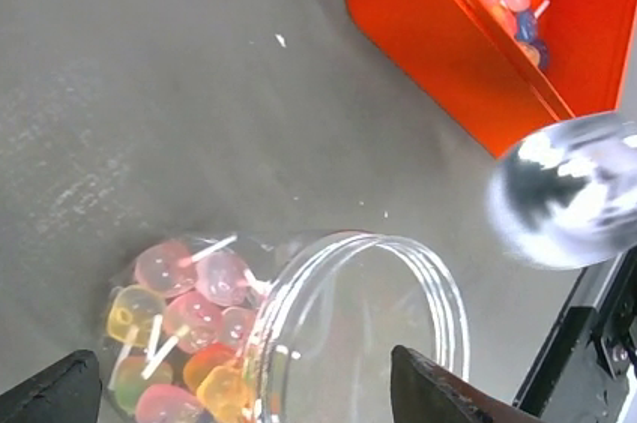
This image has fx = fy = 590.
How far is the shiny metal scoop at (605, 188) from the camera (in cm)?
26.7
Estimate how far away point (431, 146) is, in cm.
33.5
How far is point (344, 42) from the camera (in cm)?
28.5
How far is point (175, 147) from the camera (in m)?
0.230
